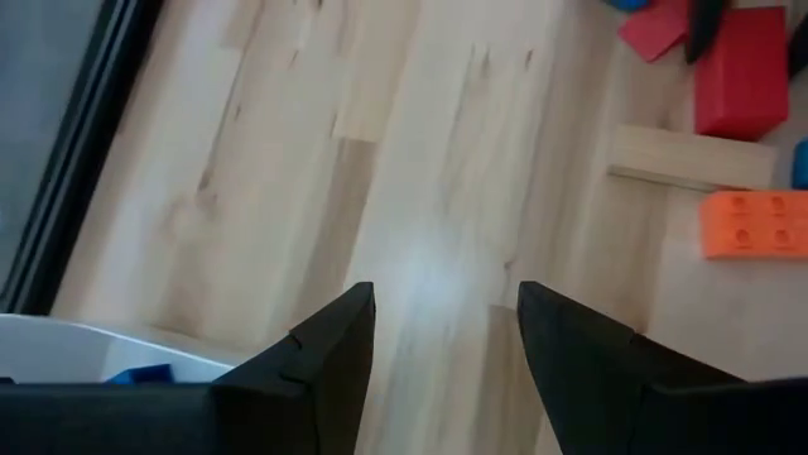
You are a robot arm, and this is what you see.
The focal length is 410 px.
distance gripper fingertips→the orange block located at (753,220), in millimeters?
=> around 181 millimetres
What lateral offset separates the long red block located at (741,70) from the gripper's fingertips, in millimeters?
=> 157 millimetres right
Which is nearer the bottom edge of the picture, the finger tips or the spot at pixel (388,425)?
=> the spot at pixel (388,425)
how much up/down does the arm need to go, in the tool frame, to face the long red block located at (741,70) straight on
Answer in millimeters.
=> 62 millimetres up
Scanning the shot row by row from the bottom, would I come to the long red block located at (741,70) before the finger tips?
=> no
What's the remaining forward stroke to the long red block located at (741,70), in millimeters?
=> around 123 millimetres
